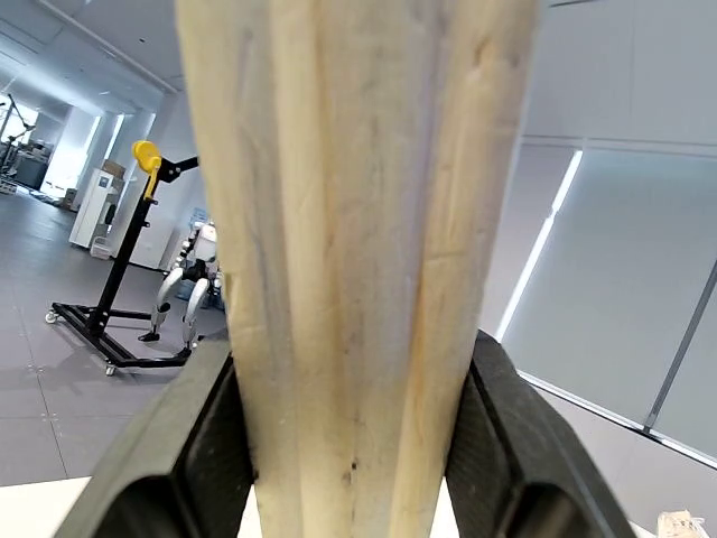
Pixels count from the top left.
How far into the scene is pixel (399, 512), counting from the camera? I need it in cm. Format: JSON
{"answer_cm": 7.9}
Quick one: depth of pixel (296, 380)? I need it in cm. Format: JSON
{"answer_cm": 6.3}
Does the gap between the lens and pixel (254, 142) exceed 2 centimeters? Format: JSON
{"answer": true}
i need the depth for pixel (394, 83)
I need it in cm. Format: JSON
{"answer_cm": 4.6}
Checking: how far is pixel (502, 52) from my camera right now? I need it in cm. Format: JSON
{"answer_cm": 4.8}
